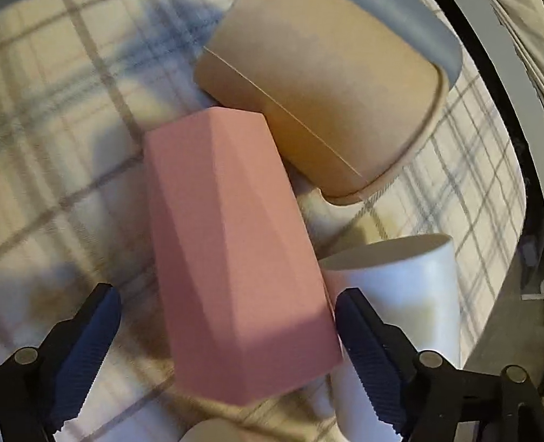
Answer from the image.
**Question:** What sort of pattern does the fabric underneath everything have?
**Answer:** The fabric has a checked pattern of crossing darker lines on a pale background.

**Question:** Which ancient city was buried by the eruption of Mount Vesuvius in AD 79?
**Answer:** Pompeii

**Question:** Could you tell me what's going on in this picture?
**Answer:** A pink, angular block lies on checked fabric, with dark gripper fingers on either side of it. A tan rounded object and a white cylindrical one sit close by, and part of something bluish-grey shows at the top.

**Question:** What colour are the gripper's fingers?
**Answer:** The gripper's fingers are black or very dark grey.

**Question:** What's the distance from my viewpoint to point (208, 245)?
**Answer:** 0.100 m

